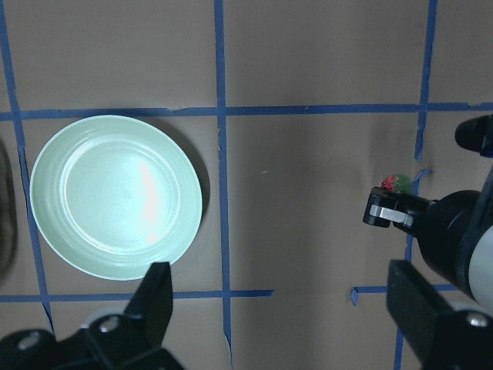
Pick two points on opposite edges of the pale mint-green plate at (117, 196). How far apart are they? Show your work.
Real span ≈ 19.7 cm
Opposite edges: (40, 230), (190, 162)
Apparent span = √((190 - 40)² + (230 - 162)²) = 165 px
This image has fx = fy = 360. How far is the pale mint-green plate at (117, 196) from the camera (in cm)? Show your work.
Depth = focal length · real span / apparent span = 360 · 19.7 / 165 = 43.0 cm
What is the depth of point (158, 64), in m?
0.41
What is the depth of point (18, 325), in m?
0.48
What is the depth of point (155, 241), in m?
0.45
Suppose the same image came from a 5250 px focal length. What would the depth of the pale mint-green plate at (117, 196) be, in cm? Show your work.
Depth = focal length · real span / apparent span = 5250 · 19.7 / 165 = 626.8 cm
